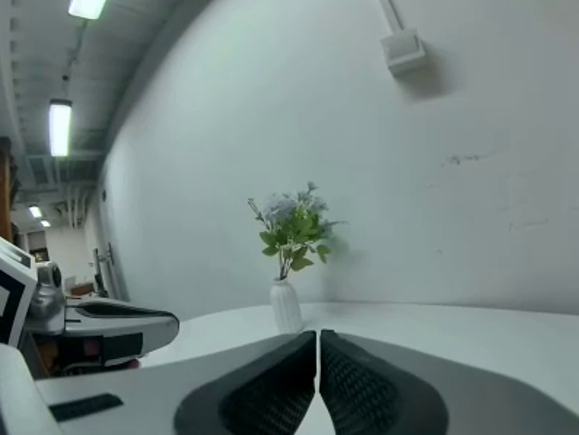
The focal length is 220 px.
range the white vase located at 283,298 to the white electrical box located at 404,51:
574 mm
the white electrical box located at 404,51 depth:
376 mm
